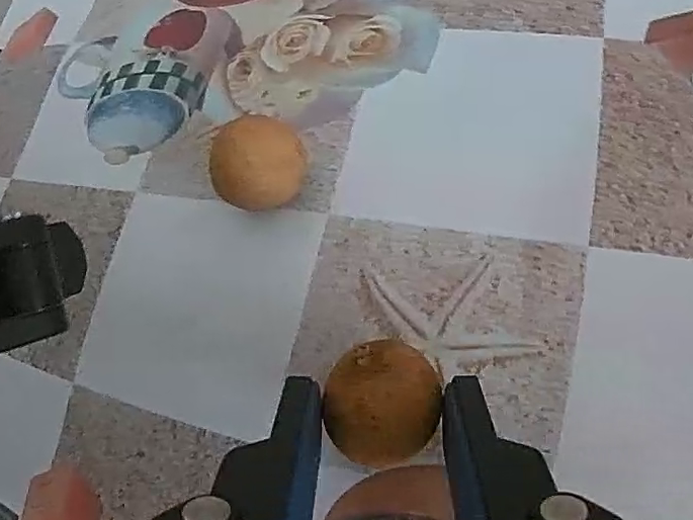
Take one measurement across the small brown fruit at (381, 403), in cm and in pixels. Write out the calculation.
Physical size ≈ 2.6 cm
Endpoints: (381, 339), (381, 466)
Size in pixels = 466 − 339 = 127 px
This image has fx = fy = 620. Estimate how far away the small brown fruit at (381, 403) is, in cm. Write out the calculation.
Depth = focal length × physical size ÷ size in pixels = 620 × 2.6 ÷ 127 = 12.7 cm
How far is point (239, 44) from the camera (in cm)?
19.6
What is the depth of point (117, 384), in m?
0.16
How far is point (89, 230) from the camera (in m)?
0.18
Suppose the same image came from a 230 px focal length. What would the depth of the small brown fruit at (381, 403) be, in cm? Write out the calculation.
Depth = focal length × physical size ÷ size in pixels = 230 × 2.6 ÷ 127 = 4.7 cm
